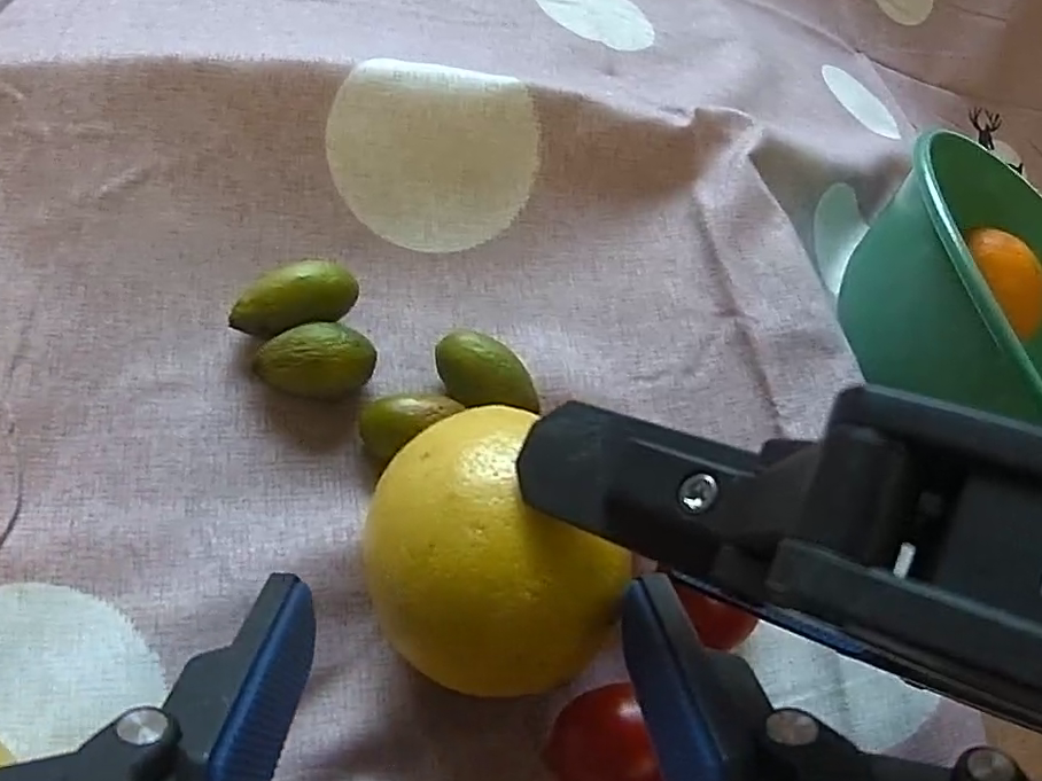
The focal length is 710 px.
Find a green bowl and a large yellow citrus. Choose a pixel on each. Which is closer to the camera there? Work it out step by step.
Green bowl: pixel (920, 319), depth ≈ 17.7 cm
Large yellow citrus: pixel (487, 593), depth ≈ 10.1 cm
Comparison: 10.1 < 17.7
Answer: large yellow citrus
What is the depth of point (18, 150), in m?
0.153
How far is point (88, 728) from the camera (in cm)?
11.6
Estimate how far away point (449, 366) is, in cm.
17.3
